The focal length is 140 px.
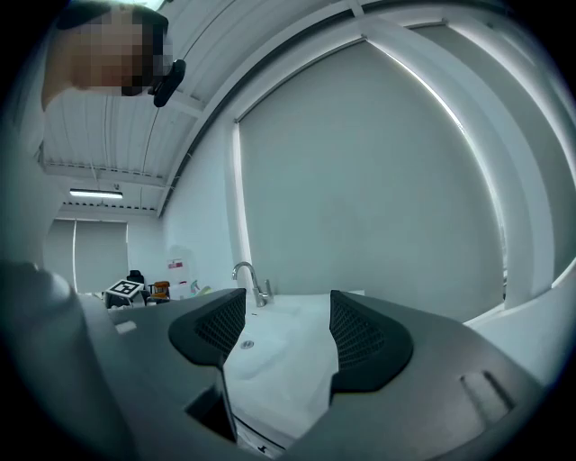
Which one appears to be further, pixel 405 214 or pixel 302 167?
pixel 302 167

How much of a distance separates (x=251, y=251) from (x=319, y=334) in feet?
2.420

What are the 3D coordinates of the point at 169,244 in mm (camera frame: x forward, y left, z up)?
(2238, 2447, -354)

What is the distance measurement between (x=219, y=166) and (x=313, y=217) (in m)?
0.944

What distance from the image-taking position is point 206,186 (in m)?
1.182

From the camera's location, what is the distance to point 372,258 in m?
0.559

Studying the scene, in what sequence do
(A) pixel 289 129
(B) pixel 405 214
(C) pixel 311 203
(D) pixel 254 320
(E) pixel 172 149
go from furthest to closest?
(E) pixel 172 149 > (A) pixel 289 129 > (C) pixel 311 203 > (D) pixel 254 320 > (B) pixel 405 214

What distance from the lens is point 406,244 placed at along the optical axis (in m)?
0.482

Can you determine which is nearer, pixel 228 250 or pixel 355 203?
pixel 355 203

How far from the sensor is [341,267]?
63.3cm

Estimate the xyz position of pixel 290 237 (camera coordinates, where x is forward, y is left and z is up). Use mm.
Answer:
(802, -4, -60)

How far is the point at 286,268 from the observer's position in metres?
0.807

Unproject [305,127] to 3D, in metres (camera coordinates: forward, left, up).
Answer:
(0.777, -0.106, 0.658)

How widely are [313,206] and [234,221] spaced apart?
1.904 feet

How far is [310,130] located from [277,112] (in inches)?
16.93

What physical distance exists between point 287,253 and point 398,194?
0.657 metres

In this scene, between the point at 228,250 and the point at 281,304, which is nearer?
the point at 281,304

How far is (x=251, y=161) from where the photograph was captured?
1038mm

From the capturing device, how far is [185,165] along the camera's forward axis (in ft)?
5.861

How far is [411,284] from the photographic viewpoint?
0.452 metres

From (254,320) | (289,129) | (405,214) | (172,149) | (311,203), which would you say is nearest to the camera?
(405,214)

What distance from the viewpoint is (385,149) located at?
53.0cm

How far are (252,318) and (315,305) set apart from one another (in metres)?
0.309
